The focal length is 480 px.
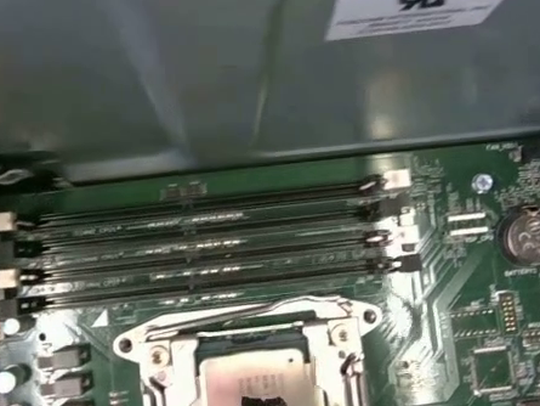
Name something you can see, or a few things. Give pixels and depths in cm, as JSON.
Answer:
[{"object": "coin battery", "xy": [530, 235], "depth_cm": 19.0}, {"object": "silvery cpu cover", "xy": [339, 354], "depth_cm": 17.8}, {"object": "case wall", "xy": [152, 50], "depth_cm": 9.3}]

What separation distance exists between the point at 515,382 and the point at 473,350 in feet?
0.066

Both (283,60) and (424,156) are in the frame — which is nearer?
(283,60)

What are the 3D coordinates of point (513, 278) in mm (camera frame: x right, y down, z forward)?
(96, 30, 194)

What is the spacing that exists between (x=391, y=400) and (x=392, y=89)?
0.119 m

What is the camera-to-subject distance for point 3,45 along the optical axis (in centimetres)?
8.4

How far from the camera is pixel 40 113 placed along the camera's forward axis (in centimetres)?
12.1

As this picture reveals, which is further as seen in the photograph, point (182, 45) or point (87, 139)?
point (87, 139)

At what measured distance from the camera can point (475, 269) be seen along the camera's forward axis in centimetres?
19.3

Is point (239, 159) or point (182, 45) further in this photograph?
point (239, 159)

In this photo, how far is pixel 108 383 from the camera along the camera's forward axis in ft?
0.574

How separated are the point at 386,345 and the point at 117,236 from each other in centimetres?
11.2

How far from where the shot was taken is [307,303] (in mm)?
184

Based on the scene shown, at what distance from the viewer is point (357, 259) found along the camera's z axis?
18.7cm

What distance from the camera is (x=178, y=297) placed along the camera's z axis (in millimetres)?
181

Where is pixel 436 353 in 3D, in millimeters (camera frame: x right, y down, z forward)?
(64, 58, 187)

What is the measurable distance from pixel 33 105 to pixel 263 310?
106mm

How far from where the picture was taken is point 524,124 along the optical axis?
0.624 ft
